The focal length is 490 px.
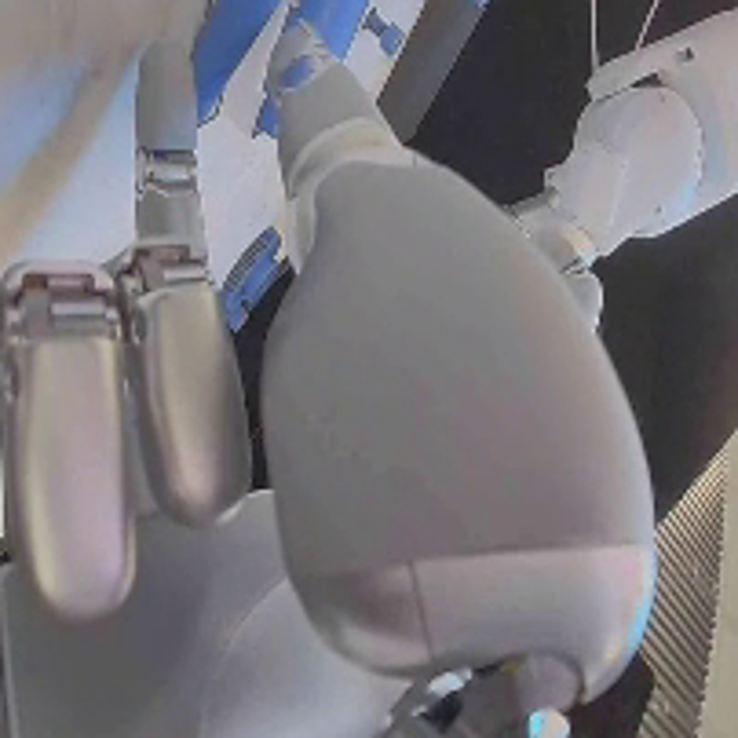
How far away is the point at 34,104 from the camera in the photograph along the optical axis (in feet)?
0.289

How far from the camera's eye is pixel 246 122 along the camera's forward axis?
161 mm

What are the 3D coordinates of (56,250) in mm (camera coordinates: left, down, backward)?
(100, -27, -135)

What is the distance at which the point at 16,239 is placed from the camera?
0.114m

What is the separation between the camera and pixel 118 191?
5.72 inches

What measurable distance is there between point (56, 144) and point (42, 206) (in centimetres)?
1.9

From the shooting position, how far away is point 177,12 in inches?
4.23

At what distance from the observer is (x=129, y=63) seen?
0.357 ft

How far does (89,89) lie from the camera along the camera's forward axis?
0.333 ft

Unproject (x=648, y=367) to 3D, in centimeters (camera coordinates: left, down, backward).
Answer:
(-60.7, 2.5, -101.8)

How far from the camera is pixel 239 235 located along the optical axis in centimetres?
29.9

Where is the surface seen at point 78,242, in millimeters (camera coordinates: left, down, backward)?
(98, -31, -144)

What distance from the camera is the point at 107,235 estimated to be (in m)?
0.158
